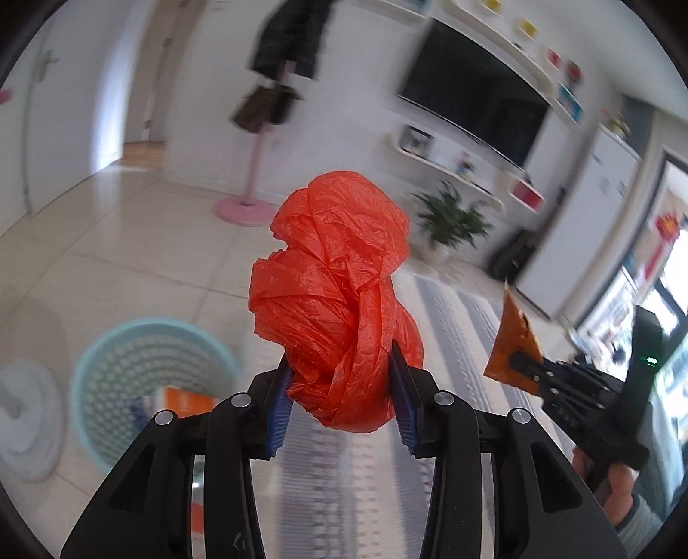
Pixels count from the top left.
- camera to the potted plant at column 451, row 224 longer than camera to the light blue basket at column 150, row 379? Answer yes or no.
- Yes
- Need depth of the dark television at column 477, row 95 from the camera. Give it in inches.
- 47.4 in
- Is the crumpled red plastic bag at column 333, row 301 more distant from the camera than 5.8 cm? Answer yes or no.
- Yes
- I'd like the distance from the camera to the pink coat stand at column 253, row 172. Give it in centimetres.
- 130.4 cm
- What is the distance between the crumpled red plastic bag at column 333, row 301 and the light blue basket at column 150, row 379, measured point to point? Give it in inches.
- 18.7 in
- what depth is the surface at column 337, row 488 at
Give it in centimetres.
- 19.4 cm
